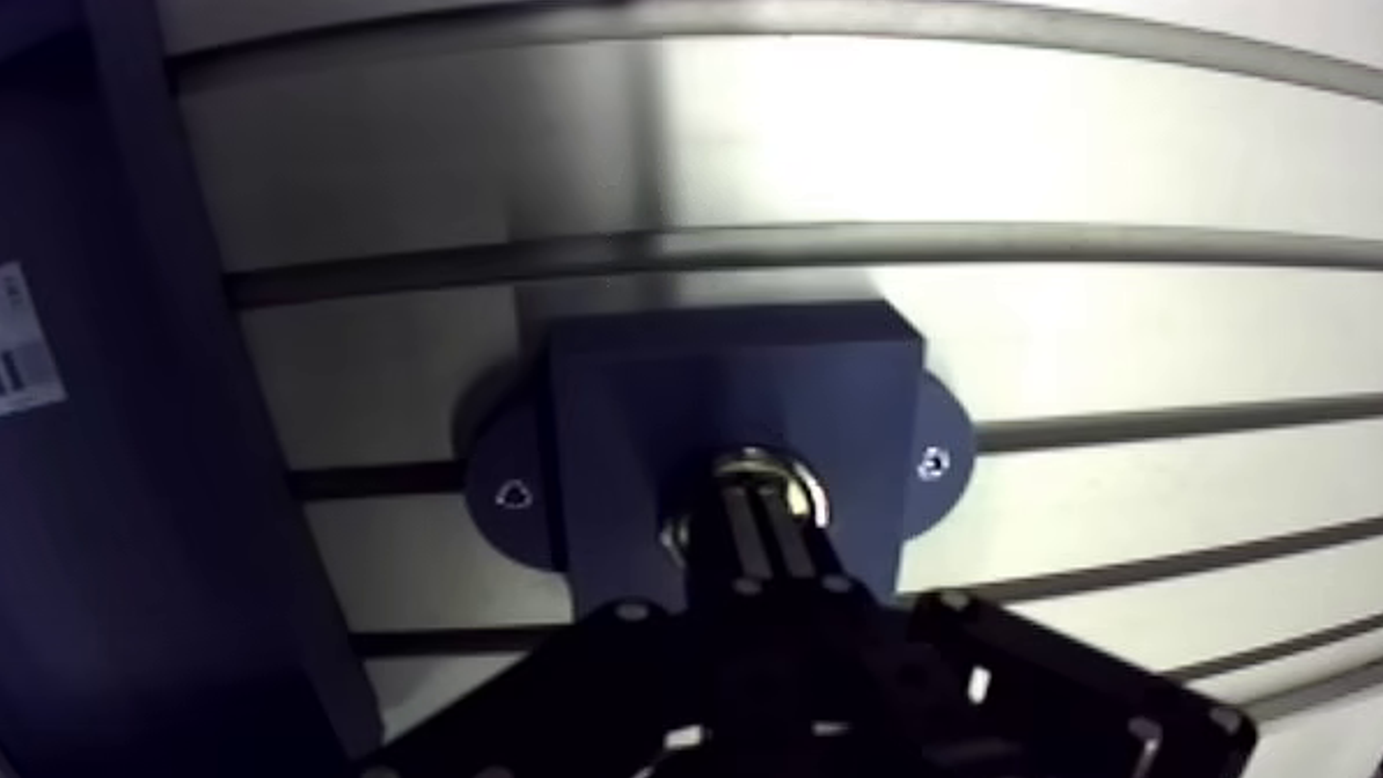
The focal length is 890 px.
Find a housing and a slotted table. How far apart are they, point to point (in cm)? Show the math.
Housing: pixel (656, 413), depth ≈ 17.2 cm
Slotted table: pixel (1143, 179), depth ≈ 17.4 cm
Gap across the image ≈ 13.0 cm
Depth gap = 17.4 - 17.2 = 0.2 cm
Total distance = sqrt(gap across the image^2 + depth gap^2) = sqrt(13.0^2 + 0.2^2) = 13.0 cm
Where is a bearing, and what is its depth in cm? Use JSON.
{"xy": [805, 492], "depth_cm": 17.1}
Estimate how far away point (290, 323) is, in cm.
18.8
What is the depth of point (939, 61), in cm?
16.3
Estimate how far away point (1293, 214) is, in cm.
17.6
